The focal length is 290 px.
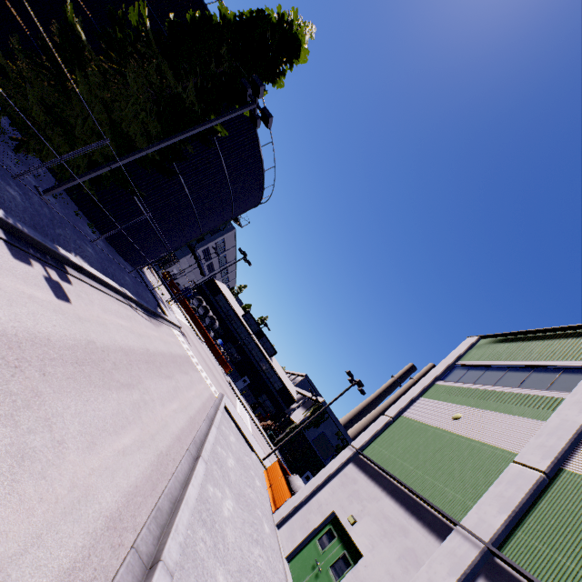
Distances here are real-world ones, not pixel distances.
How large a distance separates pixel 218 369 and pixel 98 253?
101 feet

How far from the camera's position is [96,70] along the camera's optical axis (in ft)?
40.1

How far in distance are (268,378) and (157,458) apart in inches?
2026

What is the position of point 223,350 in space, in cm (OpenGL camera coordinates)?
(-1186, -1043, -5094)

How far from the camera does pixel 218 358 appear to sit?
1880 inches

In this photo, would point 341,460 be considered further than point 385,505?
Yes

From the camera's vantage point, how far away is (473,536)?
7.39m

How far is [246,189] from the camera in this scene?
23.3 meters

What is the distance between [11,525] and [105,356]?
5.23 m

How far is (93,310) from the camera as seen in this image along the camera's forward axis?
907 cm

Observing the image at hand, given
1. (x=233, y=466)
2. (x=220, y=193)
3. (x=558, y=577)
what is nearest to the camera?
(x=558, y=577)

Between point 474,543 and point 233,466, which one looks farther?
point 233,466

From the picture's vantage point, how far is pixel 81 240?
1266 cm

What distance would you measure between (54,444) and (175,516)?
9.33 ft

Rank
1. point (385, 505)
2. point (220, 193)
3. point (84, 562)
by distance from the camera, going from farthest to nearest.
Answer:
1. point (220, 193)
2. point (385, 505)
3. point (84, 562)

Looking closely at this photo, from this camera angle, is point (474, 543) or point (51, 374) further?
point (474, 543)

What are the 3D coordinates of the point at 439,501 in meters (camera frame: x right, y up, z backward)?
(4.71, -6.66, -9.21)

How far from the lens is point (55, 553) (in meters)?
3.23

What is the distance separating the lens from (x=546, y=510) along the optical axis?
7086 mm

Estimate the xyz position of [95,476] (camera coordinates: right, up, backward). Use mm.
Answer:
(-3083, -2911, -4578)

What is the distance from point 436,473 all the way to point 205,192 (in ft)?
67.4

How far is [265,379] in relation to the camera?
185 feet

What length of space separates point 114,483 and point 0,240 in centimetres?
571
